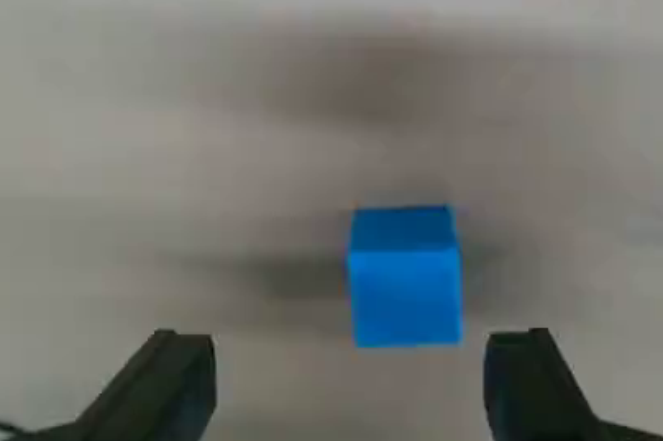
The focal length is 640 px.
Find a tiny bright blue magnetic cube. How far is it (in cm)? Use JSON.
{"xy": [402, 256], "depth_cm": 19.5}
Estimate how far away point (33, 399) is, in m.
0.25
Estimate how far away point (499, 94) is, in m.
0.22
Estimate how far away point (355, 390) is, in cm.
25.1
